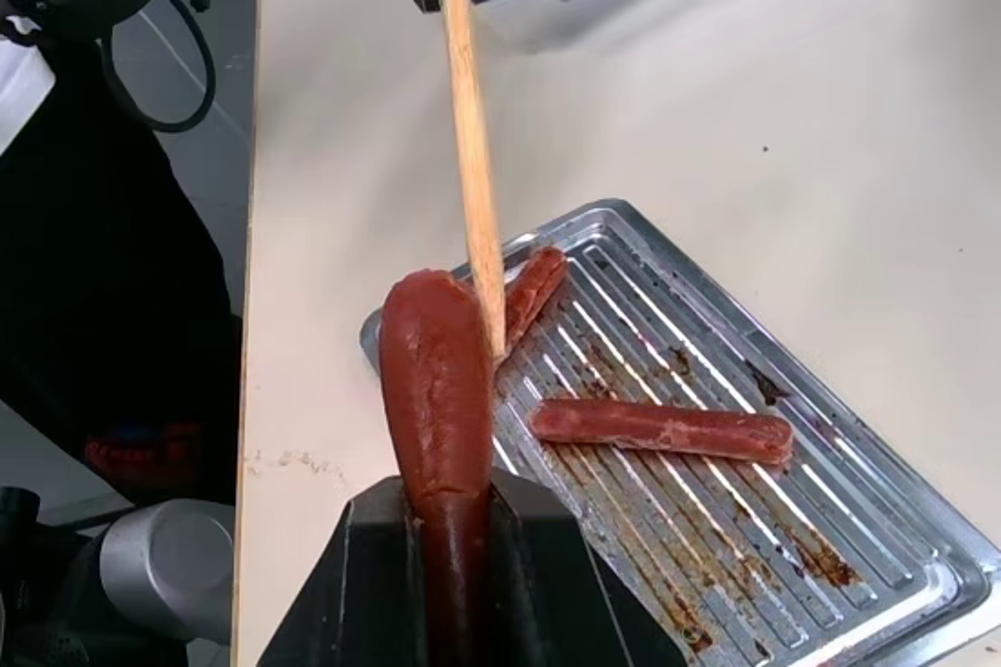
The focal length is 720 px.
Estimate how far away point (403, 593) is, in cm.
6.7
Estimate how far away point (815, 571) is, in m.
0.230
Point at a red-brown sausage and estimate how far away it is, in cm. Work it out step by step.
Location: (575, 421)
Endpoints: (532, 415), (794, 441)
Apparent size = √((794 − 532)² + (441 − 415)²) = 263 px
Actual size ≈ 8.9 cm
Distance = focal length × actual size ÷ apparent size = 720 × 8.9 ÷ 263 = 24.4 cm
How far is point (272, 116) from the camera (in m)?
0.437
